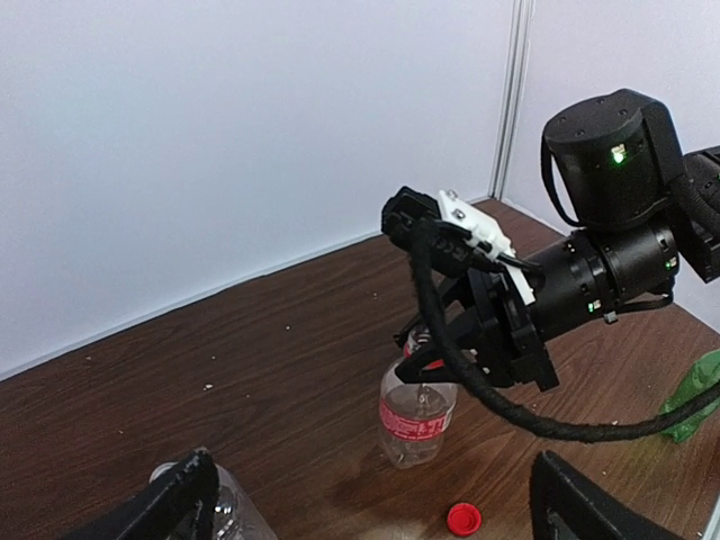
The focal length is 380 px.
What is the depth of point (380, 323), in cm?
52.5
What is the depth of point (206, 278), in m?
0.577
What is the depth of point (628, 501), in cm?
29.7
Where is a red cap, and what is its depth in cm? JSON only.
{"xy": [464, 516], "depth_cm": 30.3}
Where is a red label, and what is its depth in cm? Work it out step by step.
Pixel: (408, 430)
Opposite edges: (380, 417), (446, 427)
Apparent span = √((446 − 380)² + (427 − 417)²) = 67 px
True span ≈ 5.4 cm
Distance from the camera = focal length × true span ÷ apparent span = 380 × 5.4 ÷ 67 = 30.6 cm
